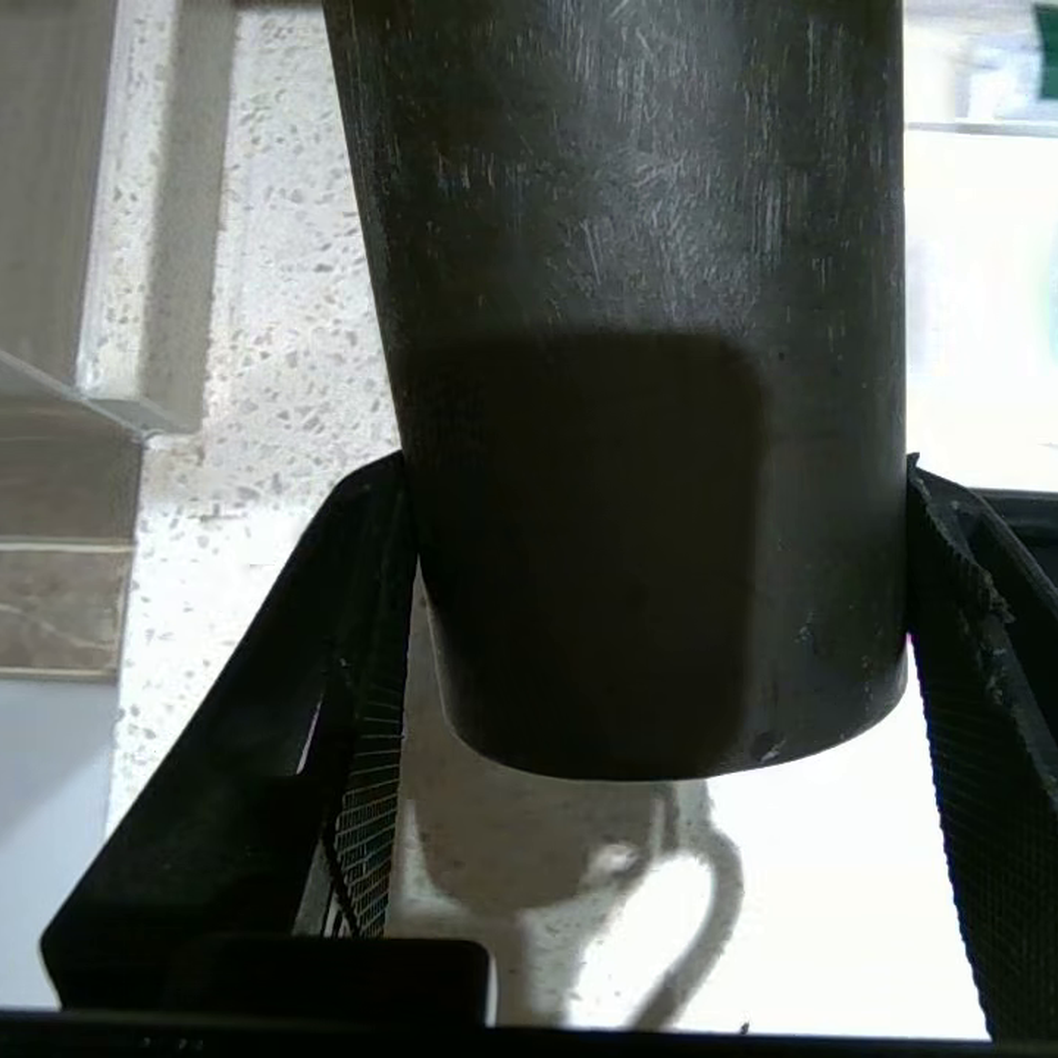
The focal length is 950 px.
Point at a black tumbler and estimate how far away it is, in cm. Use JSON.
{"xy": [628, 152], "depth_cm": 9.1}
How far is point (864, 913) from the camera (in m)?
0.28
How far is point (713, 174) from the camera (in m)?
0.09
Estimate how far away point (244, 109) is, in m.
0.31
